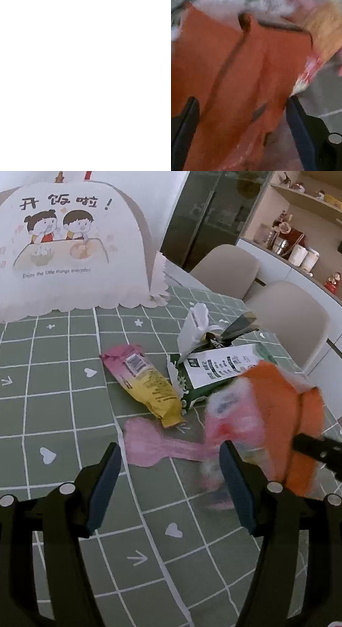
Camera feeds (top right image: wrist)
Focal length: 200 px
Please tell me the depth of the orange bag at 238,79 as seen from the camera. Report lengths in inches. 4.7 in
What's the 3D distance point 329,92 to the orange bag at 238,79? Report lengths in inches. 3.8 in
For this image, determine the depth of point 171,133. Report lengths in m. 0.080 m
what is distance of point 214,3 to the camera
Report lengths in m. 0.194 m
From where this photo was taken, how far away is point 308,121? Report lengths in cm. 9.1 cm
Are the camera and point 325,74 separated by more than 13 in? no
